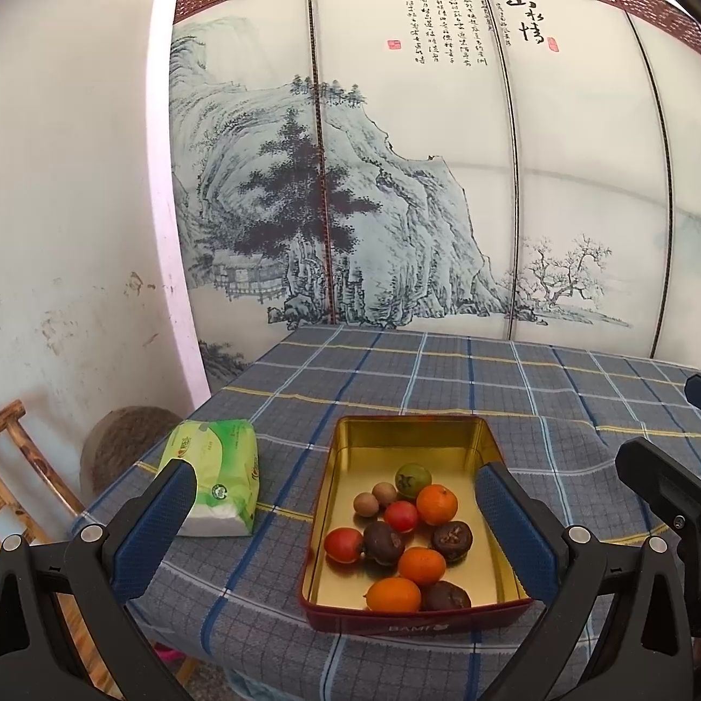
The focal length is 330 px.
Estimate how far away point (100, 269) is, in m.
0.749
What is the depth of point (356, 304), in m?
0.892
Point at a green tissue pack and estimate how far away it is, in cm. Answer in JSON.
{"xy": [220, 451], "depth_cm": 31.2}
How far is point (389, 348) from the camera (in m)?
0.691
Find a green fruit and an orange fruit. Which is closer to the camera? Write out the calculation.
Green fruit: pixel (412, 475), depth ≈ 31.0 cm
Orange fruit: pixel (424, 565), depth ≈ 21.3 cm
Depths: 21.3 < 31.0
Closer to the camera: orange fruit
